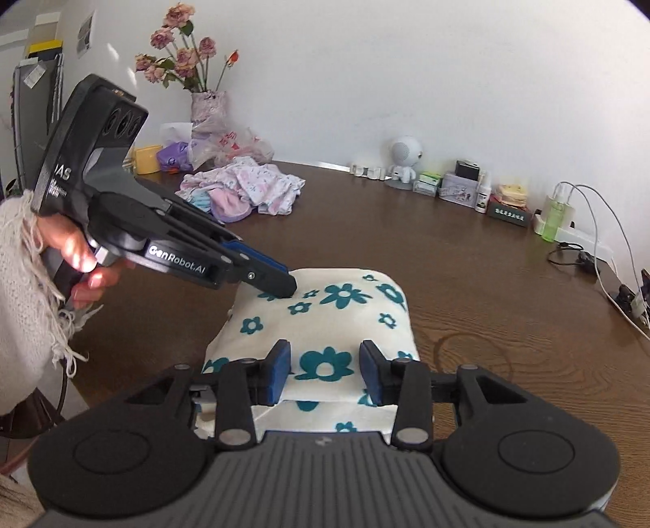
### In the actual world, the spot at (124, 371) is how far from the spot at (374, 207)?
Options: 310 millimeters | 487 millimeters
487 millimeters

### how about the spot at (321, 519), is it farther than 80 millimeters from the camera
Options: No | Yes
No

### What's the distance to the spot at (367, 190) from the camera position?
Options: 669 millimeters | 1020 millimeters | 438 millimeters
669 millimeters

